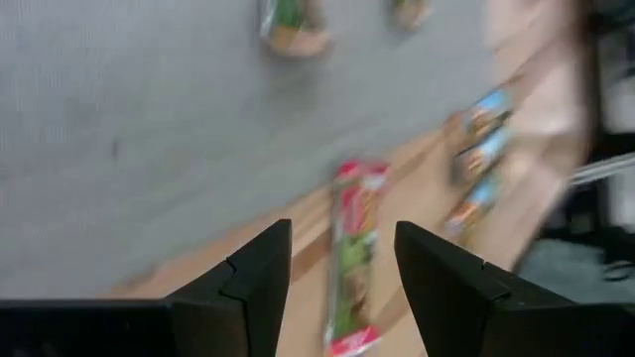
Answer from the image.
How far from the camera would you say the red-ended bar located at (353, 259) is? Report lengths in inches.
approximately 8.8 in
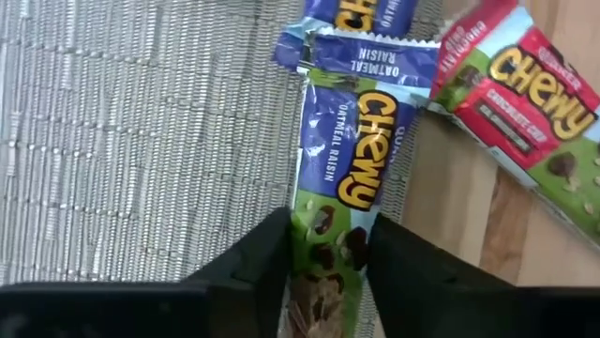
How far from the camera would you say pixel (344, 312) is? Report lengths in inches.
approximately 3.6 in
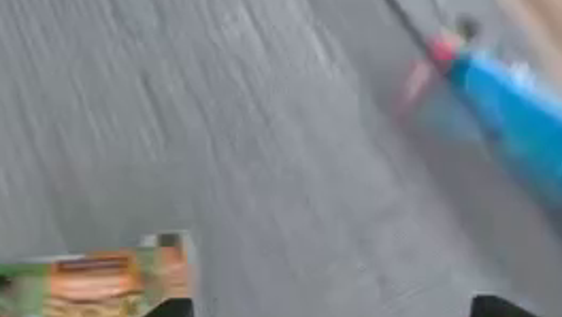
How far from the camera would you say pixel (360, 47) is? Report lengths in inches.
approximately 10.3 in
